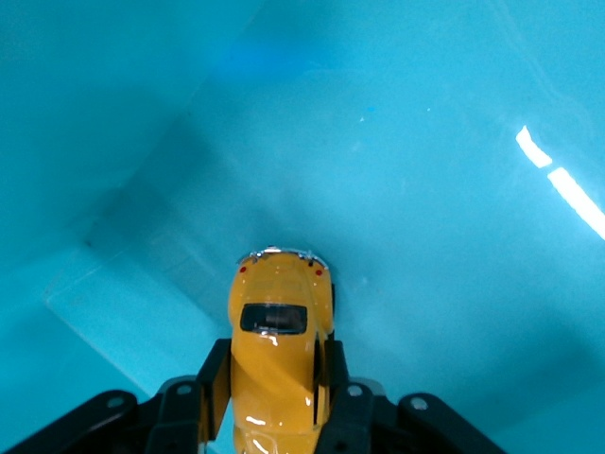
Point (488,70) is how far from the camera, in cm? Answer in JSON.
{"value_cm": 13}

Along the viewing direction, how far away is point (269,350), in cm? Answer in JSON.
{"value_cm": 13}

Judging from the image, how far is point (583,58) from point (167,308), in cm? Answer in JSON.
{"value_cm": 21}

